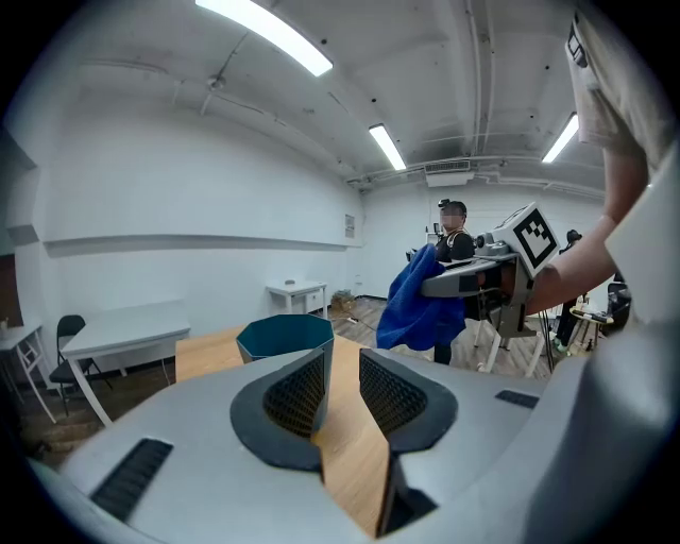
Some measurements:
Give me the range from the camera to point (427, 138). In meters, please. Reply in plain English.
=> Point (427, 138) lies at roughly 2.31 m from the camera.
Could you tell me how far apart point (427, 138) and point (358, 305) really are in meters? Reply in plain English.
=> The direct distance between point (427, 138) and point (358, 305) works out to 3.94 m.
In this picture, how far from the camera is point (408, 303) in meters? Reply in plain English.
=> The camera depth at point (408, 303) is 0.19 m.
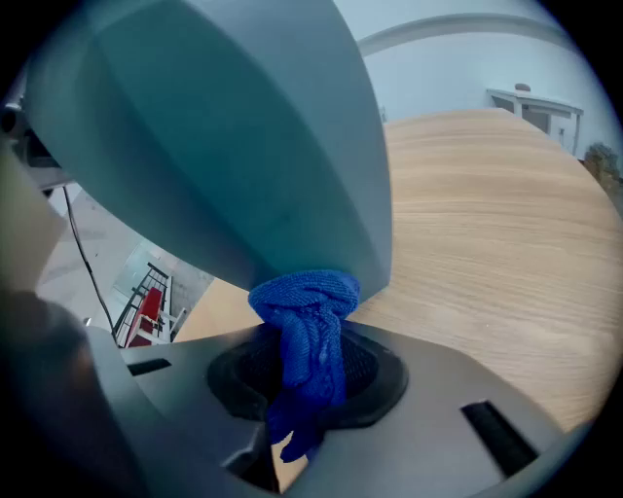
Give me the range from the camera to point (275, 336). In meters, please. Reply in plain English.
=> Point (275, 336) lies at roughly 0.08 m from the camera.
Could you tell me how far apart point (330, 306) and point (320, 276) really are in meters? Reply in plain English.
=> The direct distance between point (330, 306) and point (320, 276) works out to 0.02 m.
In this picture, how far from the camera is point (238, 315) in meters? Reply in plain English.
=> The camera depth at point (238, 315) is 0.24 m.
